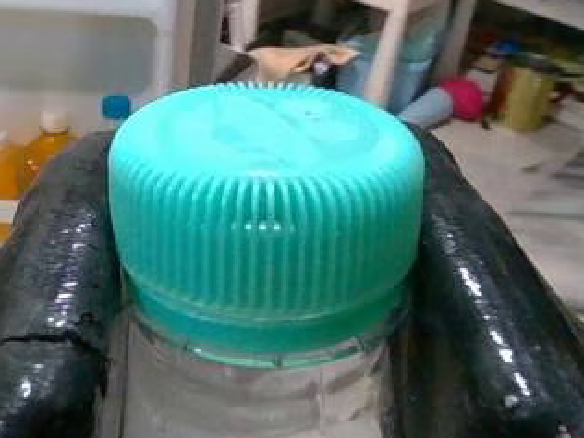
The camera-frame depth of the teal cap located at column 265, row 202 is 6 cm.
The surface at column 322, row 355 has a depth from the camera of 7 cm.
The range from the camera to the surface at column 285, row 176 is 7 cm.
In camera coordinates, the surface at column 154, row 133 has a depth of 7 cm.
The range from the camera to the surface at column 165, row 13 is 64 cm.
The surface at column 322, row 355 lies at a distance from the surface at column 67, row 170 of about 3 cm.
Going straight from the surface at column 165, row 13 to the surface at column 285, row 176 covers 61 cm.
